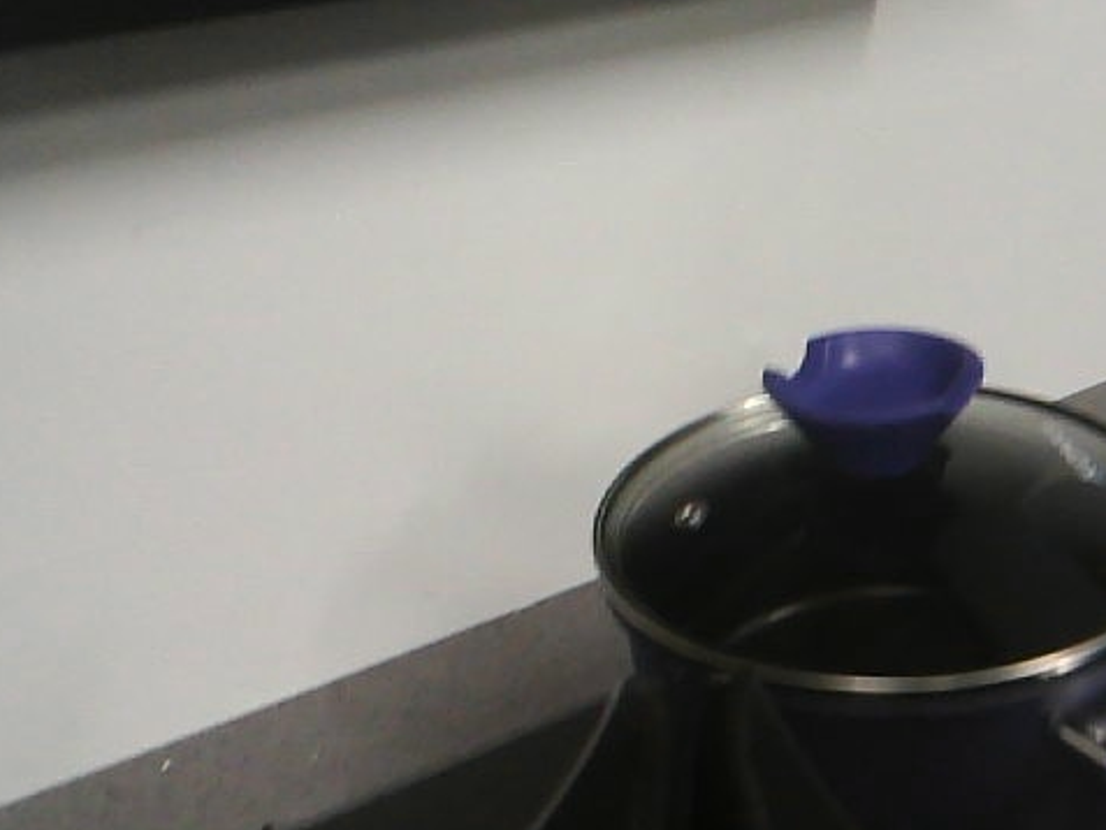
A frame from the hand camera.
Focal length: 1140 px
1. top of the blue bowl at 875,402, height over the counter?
roughly 19.1 centimeters
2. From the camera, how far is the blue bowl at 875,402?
roughly 32.7 centimeters
